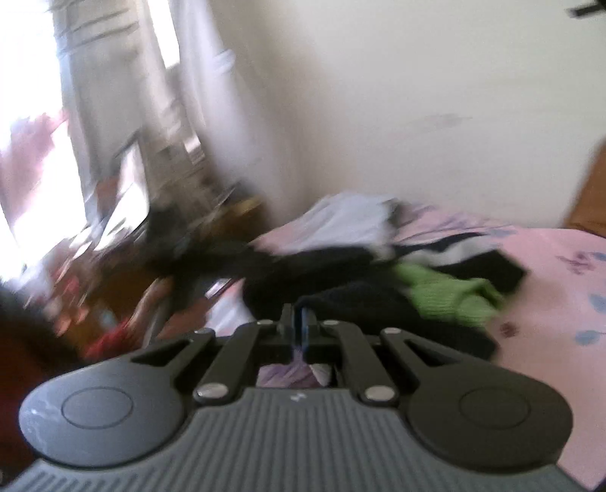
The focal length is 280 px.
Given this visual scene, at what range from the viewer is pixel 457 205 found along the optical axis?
0.522m

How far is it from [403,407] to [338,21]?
0.692m

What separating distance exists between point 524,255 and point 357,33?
53.8cm

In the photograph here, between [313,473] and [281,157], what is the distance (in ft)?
3.102

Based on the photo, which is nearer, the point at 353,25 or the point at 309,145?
the point at 353,25

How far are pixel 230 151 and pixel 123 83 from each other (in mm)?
915

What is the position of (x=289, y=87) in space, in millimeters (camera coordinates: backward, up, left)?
(-721, 447, 30)

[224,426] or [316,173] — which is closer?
[224,426]

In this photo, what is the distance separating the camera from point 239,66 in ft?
2.505

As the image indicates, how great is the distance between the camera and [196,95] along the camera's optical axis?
2.840 feet

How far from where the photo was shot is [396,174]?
24.23 inches

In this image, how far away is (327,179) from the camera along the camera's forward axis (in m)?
0.808

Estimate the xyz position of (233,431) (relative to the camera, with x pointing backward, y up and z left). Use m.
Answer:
(-0.042, -0.035, 0.012)

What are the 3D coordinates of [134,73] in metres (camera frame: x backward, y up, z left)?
(-1.078, 0.884, 0.864)

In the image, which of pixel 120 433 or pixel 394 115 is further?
pixel 394 115

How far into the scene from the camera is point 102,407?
0.041 m

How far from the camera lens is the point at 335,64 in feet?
1.856

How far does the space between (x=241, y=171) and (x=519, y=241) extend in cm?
80.6

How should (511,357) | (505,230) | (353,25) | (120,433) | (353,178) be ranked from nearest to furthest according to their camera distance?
(120,433) < (511,357) < (505,230) < (353,25) < (353,178)

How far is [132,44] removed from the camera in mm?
1019

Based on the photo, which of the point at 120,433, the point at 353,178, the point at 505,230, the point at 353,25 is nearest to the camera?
the point at 120,433

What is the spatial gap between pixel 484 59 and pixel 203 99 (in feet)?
2.839

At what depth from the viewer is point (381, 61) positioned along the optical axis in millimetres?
478
